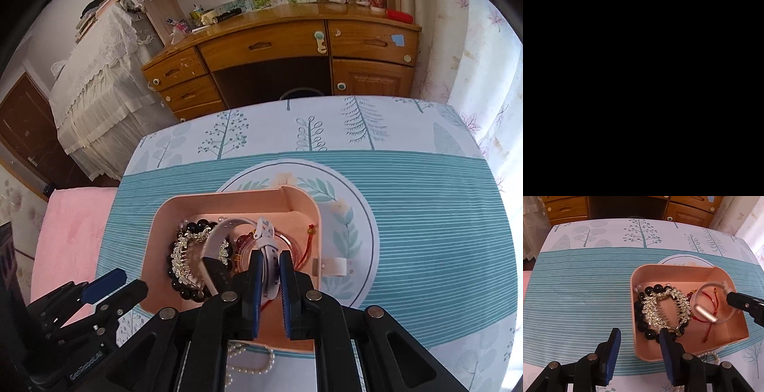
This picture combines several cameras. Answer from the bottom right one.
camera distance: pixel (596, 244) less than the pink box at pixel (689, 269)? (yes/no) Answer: No.
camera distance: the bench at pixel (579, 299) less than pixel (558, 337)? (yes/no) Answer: No.
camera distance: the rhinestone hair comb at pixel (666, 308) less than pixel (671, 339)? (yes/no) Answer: No.
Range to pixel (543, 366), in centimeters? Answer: 13.6 cm.
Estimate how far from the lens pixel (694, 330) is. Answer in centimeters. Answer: 19.6 cm.
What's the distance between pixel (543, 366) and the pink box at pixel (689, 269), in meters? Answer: 0.275 m.
